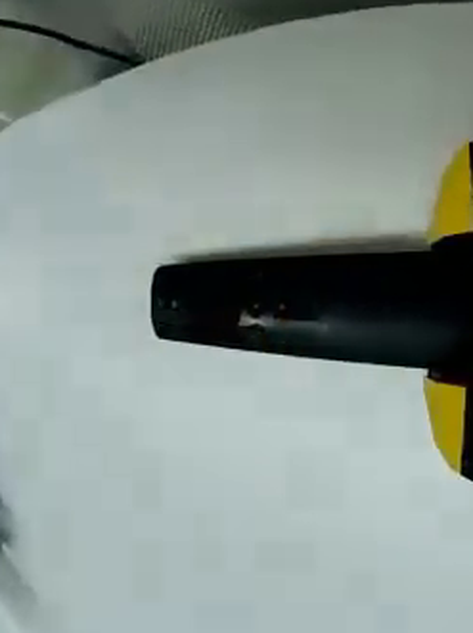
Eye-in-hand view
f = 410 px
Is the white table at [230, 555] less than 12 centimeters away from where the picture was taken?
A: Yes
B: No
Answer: B: No
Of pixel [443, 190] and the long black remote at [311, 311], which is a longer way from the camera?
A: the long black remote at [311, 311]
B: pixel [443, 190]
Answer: A: the long black remote at [311, 311]
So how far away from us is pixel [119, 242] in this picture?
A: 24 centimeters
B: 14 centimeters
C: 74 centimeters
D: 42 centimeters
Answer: A: 24 centimeters
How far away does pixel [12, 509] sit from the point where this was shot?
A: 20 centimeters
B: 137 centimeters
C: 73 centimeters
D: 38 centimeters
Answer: D: 38 centimeters
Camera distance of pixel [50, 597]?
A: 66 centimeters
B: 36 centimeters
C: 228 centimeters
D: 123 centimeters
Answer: B: 36 centimeters
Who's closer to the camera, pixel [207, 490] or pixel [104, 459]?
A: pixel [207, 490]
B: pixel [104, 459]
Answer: A: pixel [207, 490]
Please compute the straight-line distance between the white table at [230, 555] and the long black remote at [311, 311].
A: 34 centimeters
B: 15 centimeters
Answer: B: 15 centimeters
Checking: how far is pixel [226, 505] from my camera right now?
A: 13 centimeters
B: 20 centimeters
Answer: B: 20 centimeters
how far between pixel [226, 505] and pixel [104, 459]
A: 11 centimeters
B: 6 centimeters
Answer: A: 11 centimeters
